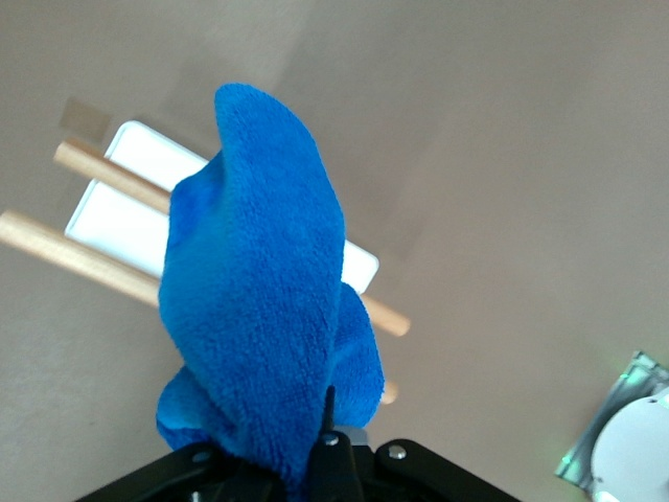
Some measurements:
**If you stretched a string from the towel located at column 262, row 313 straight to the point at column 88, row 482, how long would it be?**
356 millimetres

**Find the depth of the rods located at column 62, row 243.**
194 millimetres

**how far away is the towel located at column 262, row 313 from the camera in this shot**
127 millimetres

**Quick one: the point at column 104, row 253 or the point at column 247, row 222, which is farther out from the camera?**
The point at column 104, row 253

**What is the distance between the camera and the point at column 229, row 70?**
319 millimetres

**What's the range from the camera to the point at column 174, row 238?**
148 millimetres

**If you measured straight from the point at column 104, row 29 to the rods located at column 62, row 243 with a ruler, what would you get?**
189 millimetres

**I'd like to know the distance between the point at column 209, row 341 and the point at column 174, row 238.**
47 millimetres

